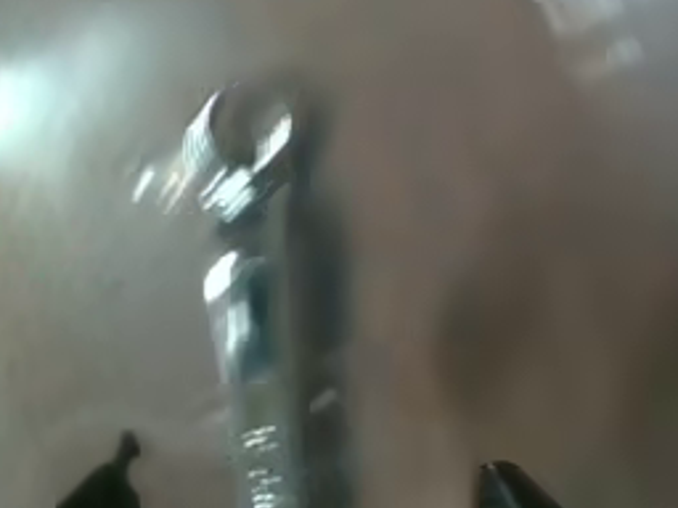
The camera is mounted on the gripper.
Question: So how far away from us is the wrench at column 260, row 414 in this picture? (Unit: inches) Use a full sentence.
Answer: The camera is separated from the wrench at column 260, row 414 by 6.3 inches.

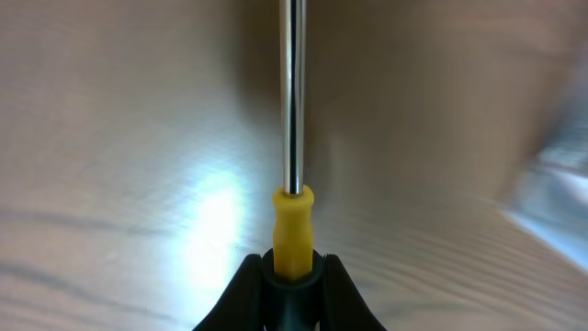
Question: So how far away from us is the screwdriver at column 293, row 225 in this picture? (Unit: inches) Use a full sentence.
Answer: The camera is separated from the screwdriver at column 293, row 225 by 3.0 inches.

